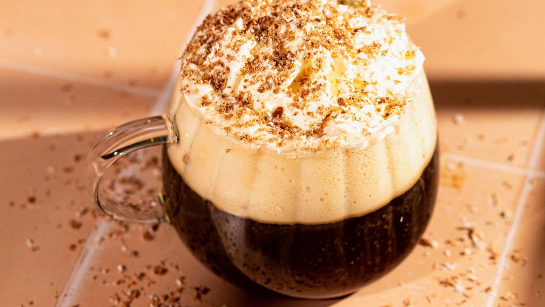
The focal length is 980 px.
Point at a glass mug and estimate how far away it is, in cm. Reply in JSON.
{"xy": [285, 201], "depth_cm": 32.1}
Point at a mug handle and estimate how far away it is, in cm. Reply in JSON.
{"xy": [118, 150], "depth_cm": 34.7}
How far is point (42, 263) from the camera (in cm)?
40.4
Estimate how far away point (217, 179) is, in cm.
32.8
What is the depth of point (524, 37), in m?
0.498
